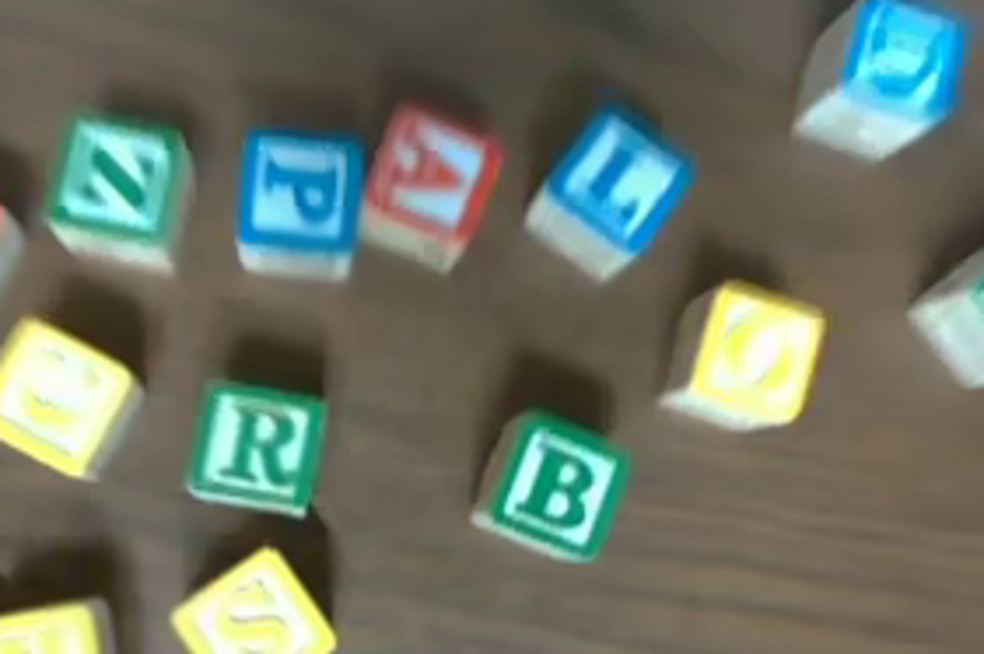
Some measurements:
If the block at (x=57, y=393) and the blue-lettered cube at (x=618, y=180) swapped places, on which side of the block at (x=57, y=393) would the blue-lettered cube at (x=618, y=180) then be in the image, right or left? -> Left.
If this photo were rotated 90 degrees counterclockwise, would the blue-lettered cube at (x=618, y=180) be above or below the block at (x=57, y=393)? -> Above.
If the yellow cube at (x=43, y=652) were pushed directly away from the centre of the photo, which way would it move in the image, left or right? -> Left.
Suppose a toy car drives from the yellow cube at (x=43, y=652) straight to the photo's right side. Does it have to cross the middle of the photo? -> Yes.
